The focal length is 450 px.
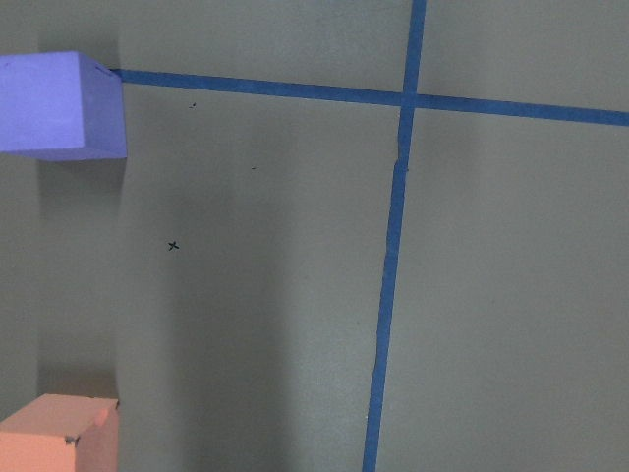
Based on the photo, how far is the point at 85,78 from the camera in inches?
11.25

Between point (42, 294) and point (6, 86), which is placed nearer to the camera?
point (6, 86)

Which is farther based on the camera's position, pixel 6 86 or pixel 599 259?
pixel 599 259

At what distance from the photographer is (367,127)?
0.334 metres

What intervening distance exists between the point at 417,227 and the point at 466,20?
6.03 inches

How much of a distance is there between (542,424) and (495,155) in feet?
0.674

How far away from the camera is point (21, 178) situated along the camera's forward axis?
1.132 feet

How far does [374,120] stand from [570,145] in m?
0.143

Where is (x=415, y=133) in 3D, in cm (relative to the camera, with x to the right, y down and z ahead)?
(7.3, -7.4, 33.3)

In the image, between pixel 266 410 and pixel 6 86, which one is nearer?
pixel 6 86

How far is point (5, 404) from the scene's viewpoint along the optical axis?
1.167 feet

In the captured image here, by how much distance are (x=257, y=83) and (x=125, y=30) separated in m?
0.105

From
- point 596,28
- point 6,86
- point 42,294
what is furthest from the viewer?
point 42,294

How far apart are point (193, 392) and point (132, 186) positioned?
16.4 centimetres

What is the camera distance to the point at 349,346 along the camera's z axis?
34.4 cm

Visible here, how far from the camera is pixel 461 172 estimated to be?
33.4cm

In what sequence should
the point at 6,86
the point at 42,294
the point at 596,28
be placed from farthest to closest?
the point at 42,294 → the point at 596,28 → the point at 6,86

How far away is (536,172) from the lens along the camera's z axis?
33.2 cm

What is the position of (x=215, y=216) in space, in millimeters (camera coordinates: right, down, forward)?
(-75, -13, 342)

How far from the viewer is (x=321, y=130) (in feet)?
1.099

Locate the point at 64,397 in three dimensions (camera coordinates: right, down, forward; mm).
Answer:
(-194, 126, 350)

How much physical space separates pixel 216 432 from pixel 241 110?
0.246 m

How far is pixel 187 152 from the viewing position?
0.339 m
